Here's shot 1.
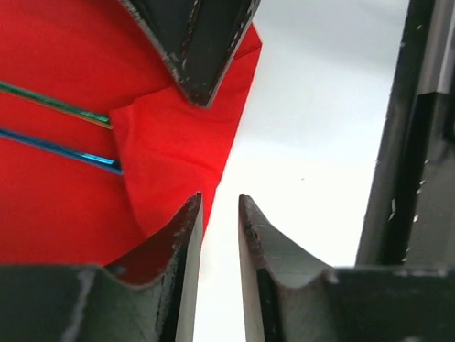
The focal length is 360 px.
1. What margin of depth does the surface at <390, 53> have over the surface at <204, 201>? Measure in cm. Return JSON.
{"value_cm": 4.1}
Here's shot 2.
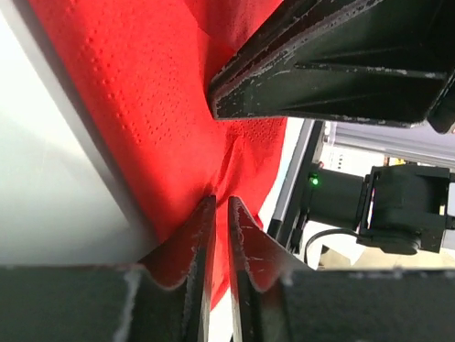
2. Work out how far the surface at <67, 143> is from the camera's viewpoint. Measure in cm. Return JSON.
{"value_cm": 8.0}
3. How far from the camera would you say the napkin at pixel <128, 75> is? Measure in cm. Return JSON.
{"value_cm": 8.0}
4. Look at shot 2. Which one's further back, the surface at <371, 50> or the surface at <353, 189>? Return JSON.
{"value": "surface at <353, 189>"}
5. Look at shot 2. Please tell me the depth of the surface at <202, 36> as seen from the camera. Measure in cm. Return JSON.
{"value_cm": 11.0}
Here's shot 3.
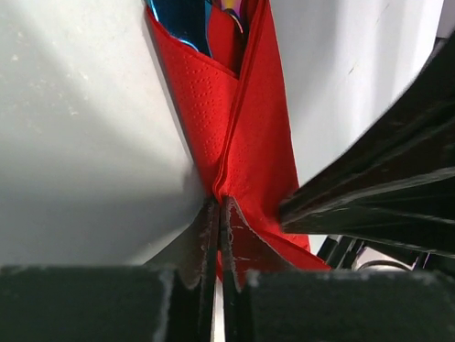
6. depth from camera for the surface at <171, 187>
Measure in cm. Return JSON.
{"value_cm": 13.0}
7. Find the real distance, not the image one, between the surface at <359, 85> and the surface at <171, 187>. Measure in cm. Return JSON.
{"value_cm": 19.3}
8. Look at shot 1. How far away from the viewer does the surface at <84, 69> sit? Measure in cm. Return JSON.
{"value_cm": 19.7}
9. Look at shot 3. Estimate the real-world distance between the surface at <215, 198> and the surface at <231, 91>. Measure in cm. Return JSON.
{"value_cm": 4.2}
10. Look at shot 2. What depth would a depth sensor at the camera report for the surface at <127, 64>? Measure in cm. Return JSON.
{"value_cm": 7.9}
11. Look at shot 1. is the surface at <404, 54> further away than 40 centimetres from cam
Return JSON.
{"value": false}
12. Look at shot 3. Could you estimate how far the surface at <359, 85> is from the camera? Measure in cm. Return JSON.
{"value_cm": 26.6}
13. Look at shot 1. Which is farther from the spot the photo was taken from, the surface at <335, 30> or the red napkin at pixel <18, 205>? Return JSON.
{"value": "surface at <335, 30>"}
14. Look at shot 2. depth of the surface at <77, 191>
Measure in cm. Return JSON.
{"value_cm": 8.6}
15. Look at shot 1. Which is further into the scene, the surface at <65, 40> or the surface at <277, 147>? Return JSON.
{"value": "surface at <277, 147>"}
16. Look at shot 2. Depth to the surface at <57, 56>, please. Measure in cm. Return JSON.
{"value_cm": 7.1}
